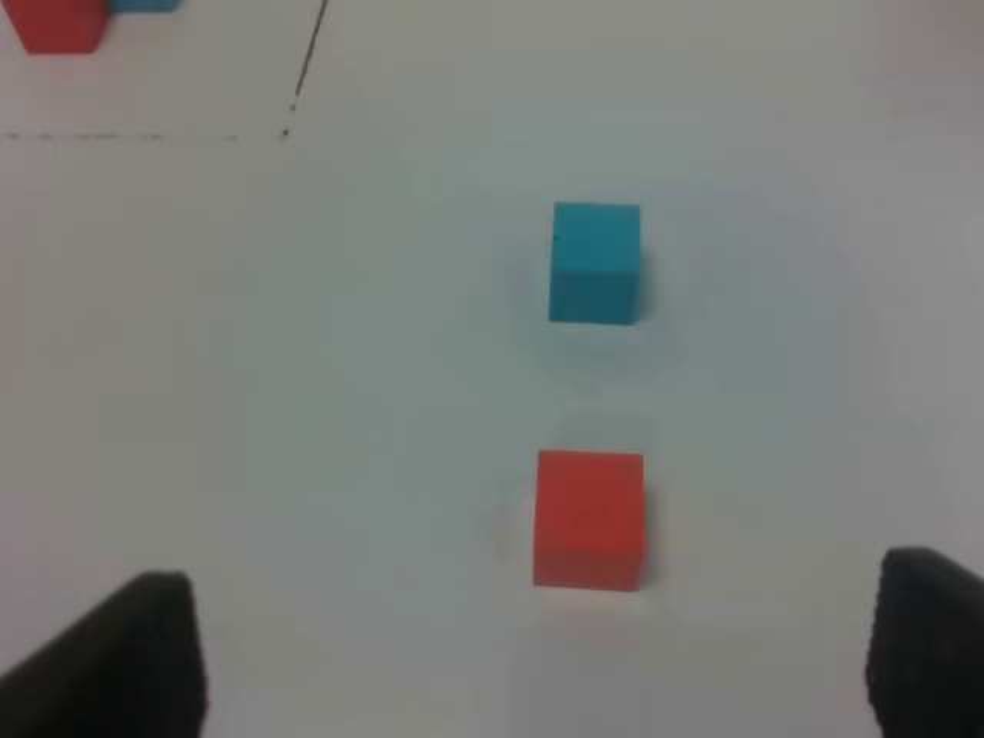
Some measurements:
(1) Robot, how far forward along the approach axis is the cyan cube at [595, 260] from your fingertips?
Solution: Roughly 301 millimetres
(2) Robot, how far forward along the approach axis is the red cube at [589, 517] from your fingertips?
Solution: Roughly 197 millimetres
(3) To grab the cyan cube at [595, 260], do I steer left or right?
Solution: Right
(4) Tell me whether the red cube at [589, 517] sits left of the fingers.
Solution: No
